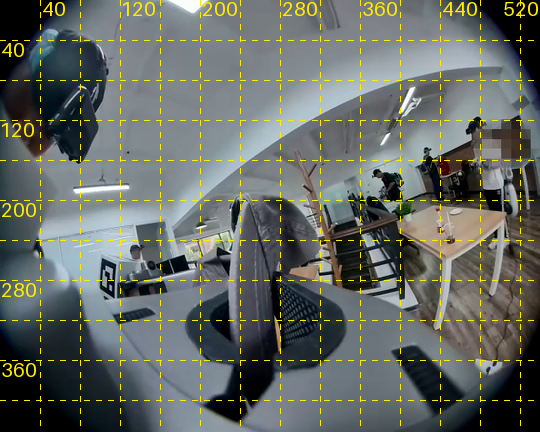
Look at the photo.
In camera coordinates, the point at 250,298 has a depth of 0.066 metres.
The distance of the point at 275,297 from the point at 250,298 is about 0.028 metres.
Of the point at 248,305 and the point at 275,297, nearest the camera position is the point at 248,305.
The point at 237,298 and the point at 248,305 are 0.008 metres apart.
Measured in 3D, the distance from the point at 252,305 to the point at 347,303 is 0.053 metres.
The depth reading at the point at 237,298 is 0.063 metres.
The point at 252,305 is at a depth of 0.065 metres.
